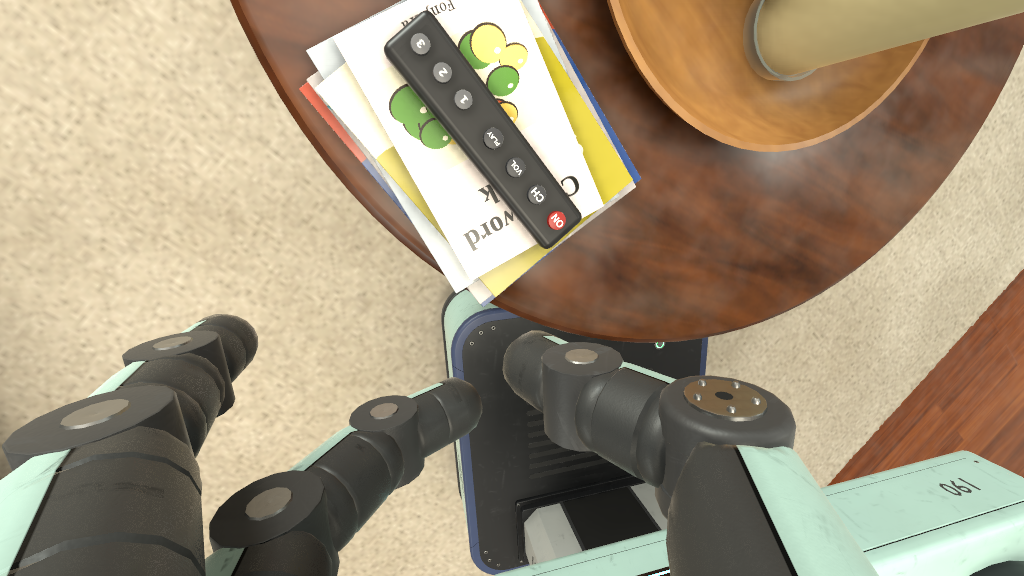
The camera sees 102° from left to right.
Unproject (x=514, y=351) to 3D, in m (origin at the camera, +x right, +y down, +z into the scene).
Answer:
(0.001, 0.022, 0.141)

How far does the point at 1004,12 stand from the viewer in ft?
0.83

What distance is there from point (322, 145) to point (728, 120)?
1.210ft

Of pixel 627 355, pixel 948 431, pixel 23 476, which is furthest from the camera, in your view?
pixel 948 431

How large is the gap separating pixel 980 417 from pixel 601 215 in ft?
6.54

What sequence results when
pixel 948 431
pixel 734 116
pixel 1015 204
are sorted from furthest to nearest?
pixel 948 431 > pixel 1015 204 > pixel 734 116

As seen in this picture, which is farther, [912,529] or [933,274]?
[933,274]

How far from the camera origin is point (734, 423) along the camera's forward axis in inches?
3.32

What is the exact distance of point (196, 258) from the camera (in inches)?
30.66

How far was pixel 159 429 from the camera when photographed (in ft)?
0.25

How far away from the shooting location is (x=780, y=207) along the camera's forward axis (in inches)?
18.29

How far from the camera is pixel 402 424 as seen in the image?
0.411ft

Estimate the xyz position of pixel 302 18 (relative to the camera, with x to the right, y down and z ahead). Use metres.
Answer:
(-0.160, -0.206, 0.318)

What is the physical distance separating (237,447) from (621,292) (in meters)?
0.89

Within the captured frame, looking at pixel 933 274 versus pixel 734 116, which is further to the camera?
pixel 933 274

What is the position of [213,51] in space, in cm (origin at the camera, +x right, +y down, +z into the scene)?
(-50.9, -40.3, 70.9)

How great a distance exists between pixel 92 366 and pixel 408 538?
0.76m

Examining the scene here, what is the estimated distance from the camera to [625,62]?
384mm

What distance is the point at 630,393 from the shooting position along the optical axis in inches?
4.09

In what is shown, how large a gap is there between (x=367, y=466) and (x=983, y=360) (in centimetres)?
210.7

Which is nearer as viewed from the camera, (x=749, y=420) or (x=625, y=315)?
(x=749, y=420)

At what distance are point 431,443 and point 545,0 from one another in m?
0.37

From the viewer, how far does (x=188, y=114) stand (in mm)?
722
